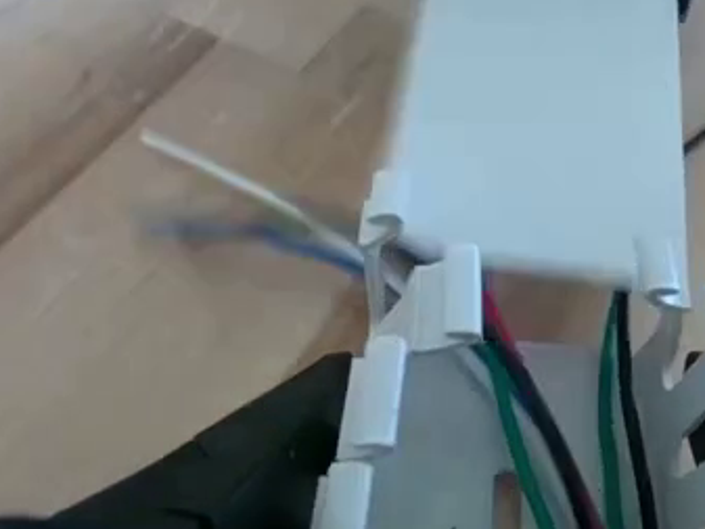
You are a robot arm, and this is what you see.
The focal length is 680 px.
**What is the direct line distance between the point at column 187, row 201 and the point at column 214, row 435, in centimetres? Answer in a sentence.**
Going straight from the point at column 187, row 201 to the point at column 214, row 435 covers 9.2 cm.

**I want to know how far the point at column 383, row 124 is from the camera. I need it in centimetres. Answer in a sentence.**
The z-distance from the camera to the point at column 383, row 124 is 17.1 cm.

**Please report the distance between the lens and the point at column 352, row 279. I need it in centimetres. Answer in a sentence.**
The point at column 352, row 279 appears at a camera distance of 14.8 cm.

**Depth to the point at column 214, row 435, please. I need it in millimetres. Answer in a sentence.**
Measured from the camera, the point at column 214, row 435 is 78 mm away.

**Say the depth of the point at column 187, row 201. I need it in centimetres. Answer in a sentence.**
The distance from the camera to the point at column 187, row 201 is 16.1 cm.

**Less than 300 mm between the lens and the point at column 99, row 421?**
yes

